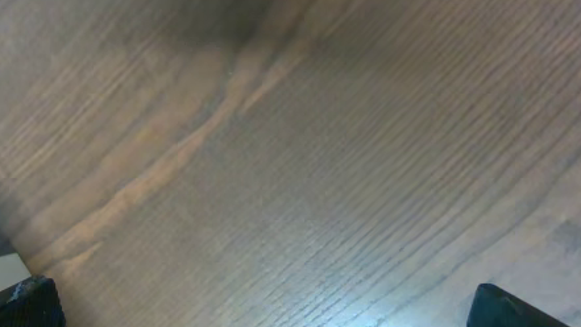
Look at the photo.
sensor-to-surface at column 129, row 96 distance (inches): 12
more distant of the surface at column 37, row 61 / the surface at column 499, row 257: surface at column 37, row 61
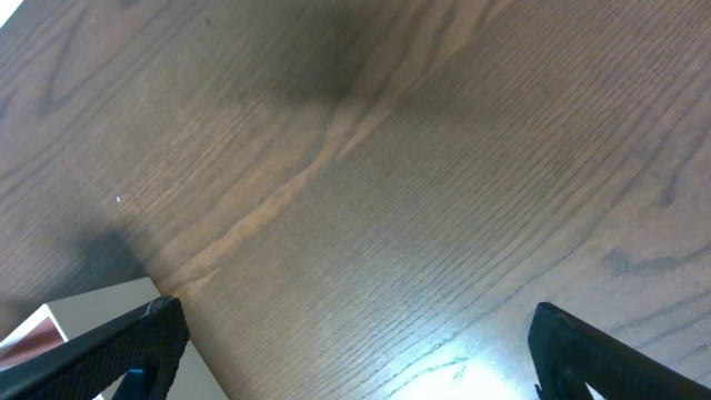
sensor-to-surface at column 400, row 341 distance (inches): 11
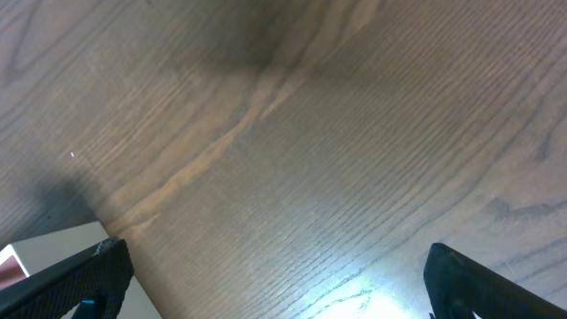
sensor-to-surface at column 308, row 122 distance (inches): 11
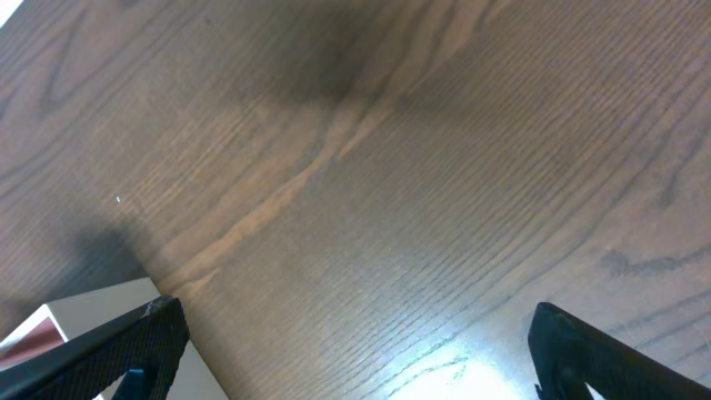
sensor-to-surface at column 116, row 257 distance (inches): 13
